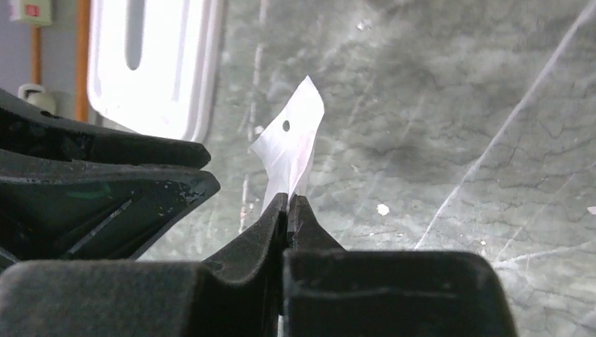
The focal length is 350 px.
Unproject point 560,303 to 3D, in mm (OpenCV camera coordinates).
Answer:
(118, 61, 155)

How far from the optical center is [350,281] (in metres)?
0.033

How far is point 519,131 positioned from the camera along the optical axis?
0.160 metres

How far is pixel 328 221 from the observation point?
0.761 ft

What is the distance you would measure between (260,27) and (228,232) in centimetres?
16.7

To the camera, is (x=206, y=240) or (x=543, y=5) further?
(x=206, y=240)

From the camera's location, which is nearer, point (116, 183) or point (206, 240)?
point (116, 183)

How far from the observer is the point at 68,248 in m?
0.153

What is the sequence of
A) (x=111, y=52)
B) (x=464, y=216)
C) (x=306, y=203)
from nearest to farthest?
(x=306, y=203), (x=464, y=216), (x=111, y=52)

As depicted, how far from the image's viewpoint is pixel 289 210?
0.124 meters

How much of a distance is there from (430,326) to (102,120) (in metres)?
0.483

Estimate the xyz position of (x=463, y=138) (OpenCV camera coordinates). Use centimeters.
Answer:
(8.4, -1.5, 17.6)

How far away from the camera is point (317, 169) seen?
234mm

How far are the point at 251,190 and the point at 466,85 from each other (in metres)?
0.170

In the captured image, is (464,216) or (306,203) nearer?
(306,203)

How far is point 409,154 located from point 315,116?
71 mm

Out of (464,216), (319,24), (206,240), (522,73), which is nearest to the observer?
(522,73)

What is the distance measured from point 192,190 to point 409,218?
0.118 metres

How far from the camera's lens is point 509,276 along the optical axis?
0.549 feet

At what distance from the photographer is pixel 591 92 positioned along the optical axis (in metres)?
0.142

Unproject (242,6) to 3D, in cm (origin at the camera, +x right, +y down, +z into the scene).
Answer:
(-4.3, -12.5, 26.7)

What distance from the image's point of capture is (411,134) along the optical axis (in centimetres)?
19.3

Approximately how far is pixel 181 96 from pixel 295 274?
295 mm
